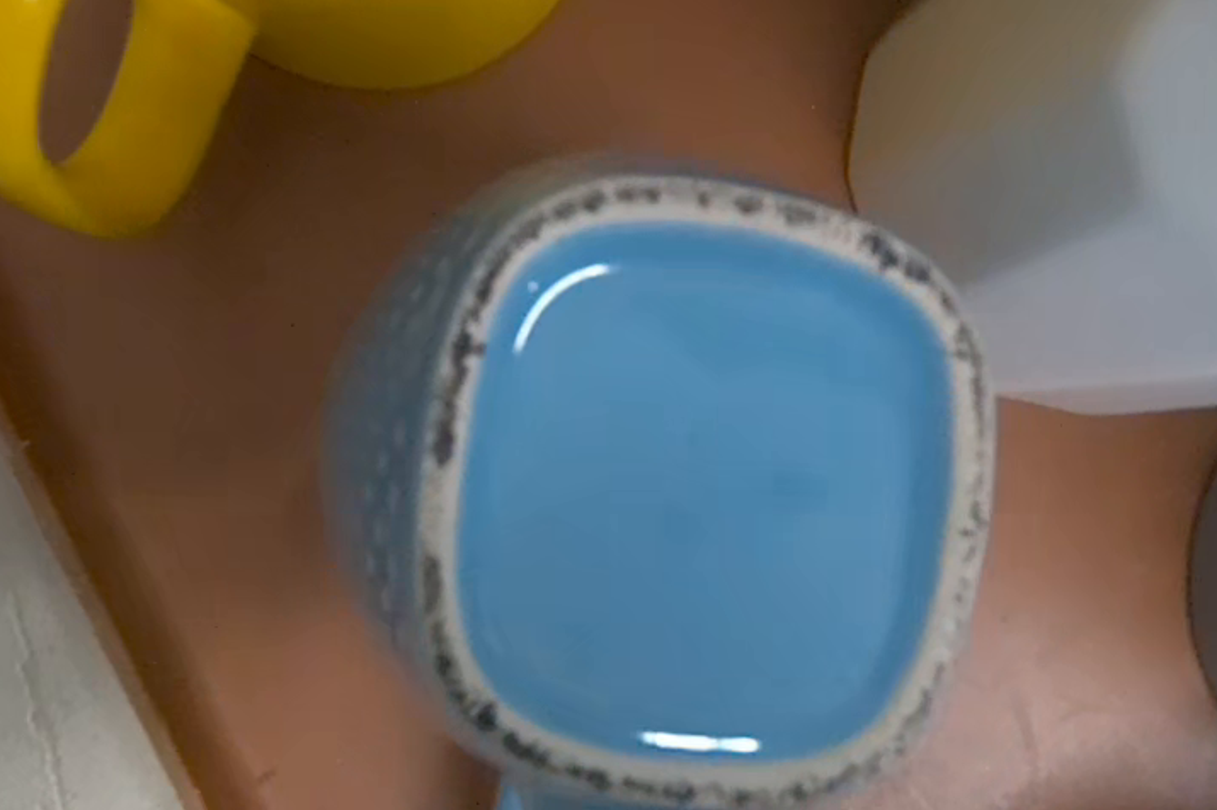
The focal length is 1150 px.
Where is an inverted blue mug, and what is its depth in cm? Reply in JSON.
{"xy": [703, 497], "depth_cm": 9.9}
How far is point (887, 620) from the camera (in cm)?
10.1
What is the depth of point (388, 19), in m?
0.160
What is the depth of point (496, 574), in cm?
9.6
